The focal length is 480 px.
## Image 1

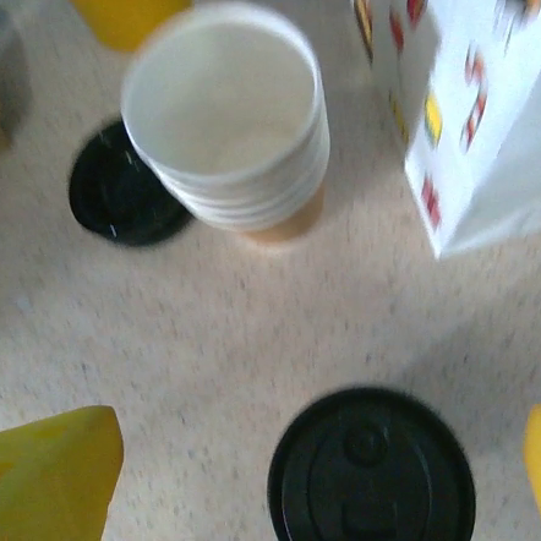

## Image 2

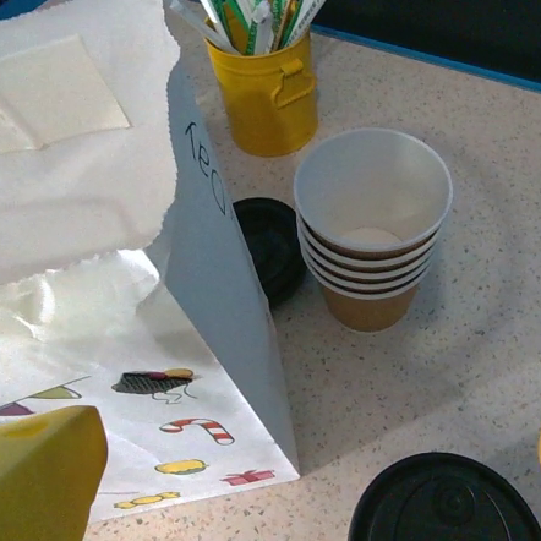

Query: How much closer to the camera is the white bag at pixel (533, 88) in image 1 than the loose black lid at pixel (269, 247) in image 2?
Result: 24.9 centimeters
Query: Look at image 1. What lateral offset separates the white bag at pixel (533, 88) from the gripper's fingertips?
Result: right 6.1 centimeters
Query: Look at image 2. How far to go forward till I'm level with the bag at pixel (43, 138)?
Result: roughly 12.7 centimeters
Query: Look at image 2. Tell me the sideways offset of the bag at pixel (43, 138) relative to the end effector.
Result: left 11.3 centimeters
